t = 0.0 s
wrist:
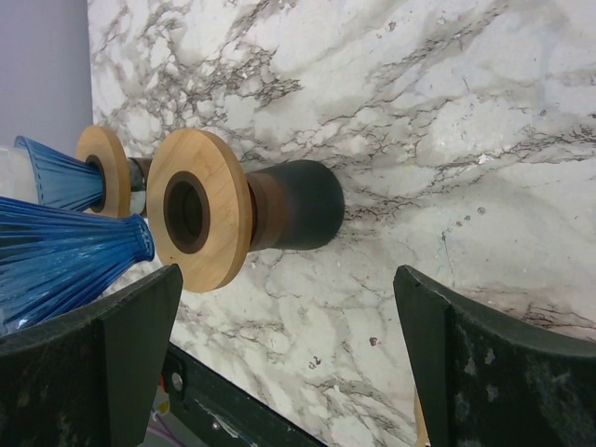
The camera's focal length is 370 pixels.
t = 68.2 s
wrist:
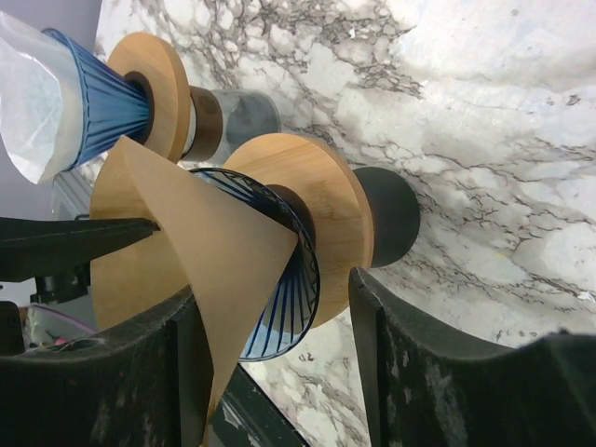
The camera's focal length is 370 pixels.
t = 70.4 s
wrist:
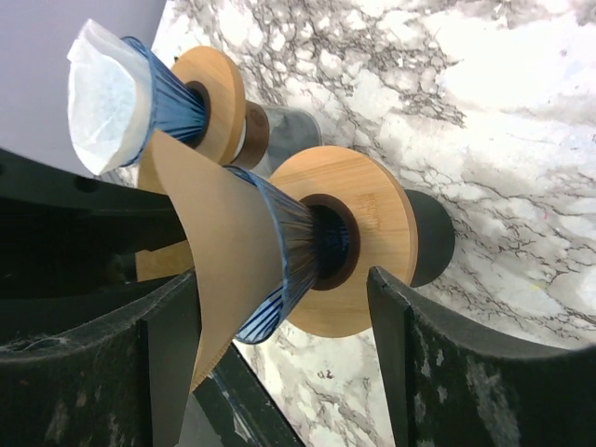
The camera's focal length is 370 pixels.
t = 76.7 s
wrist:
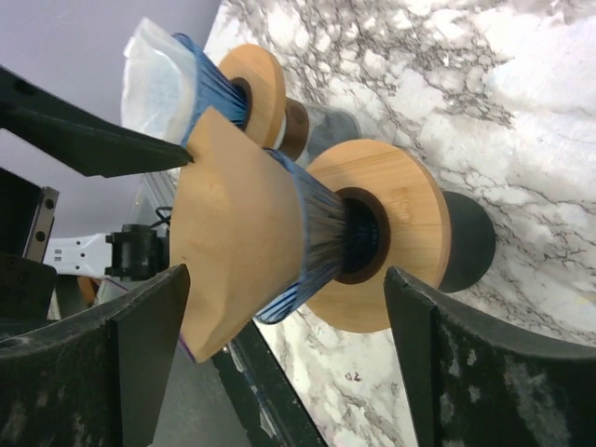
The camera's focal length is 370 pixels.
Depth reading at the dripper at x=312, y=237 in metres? Roughly 0.174 m from the viewpoint.
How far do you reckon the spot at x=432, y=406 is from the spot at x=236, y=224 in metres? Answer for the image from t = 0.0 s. 0.158 m or so.
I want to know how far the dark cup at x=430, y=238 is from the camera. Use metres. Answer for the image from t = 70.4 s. 0.293 m, roughly.
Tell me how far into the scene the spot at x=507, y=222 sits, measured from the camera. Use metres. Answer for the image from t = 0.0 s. Roughly 0.259 m.
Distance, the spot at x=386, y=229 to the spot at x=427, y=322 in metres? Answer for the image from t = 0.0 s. About 0.217 m, straight-line.
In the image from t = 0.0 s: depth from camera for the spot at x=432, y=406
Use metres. Close to 0.107 m.
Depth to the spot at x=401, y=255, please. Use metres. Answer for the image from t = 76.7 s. Maybe 0.203 m.
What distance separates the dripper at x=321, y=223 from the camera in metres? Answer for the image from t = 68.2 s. About 0.202 m from the camera.
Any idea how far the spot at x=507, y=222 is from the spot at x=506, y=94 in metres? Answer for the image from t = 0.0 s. About 0.089 m, straight-line.
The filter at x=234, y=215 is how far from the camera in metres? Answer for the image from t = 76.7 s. Somewhere near 0.167 m.
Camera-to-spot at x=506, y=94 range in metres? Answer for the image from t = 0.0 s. Maybe 0.250 m.
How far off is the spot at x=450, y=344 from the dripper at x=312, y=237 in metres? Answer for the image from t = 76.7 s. About 0.096 m, straight-line.
